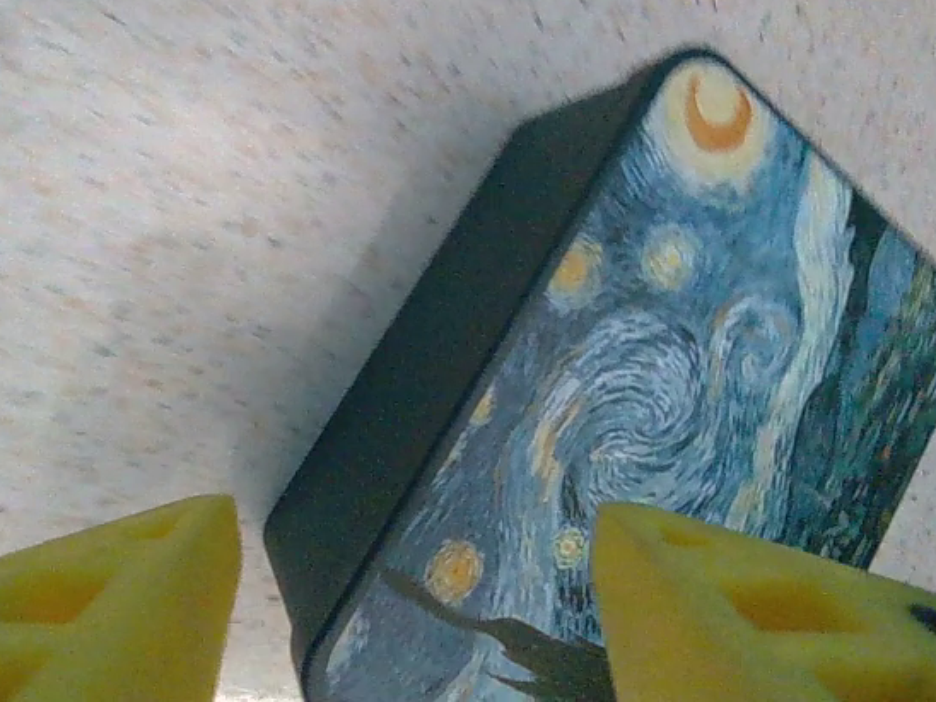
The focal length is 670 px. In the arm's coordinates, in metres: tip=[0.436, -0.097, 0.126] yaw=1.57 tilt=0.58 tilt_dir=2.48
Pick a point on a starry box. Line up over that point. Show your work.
Starry box: at (665, 313)
Where the gripper would land: (272, 395)
Offset right in the picture ≈ 0.078 m
Offset up in the picture ≈ 0.027 m
Picture right, in the arm's axes = (cos(yaw), sin(yaw)) = (cos(1.57), sin(1.57)) = (0.001, 1.000)
Picture up, in the arm's axes = (-sin(yaw), cos(yaw)) = (-1.000, 0.001)
Move = offset right * picture right + offset up * picture up = 0.078 * (0.001, 1.000) + 0.027 * (-1.000, 0.001) = (-0.027, 0.078) m
Goal = tip + move = (0.436, -0.097) + (-0.027, 0.078) = (0.409, -0.019) m
Length of the move = sqrt((-0.027)^2 + 0.078^2) = 0.083 m
Lined up already (within 0.02 m)? 0.083 >= 0.02, so no
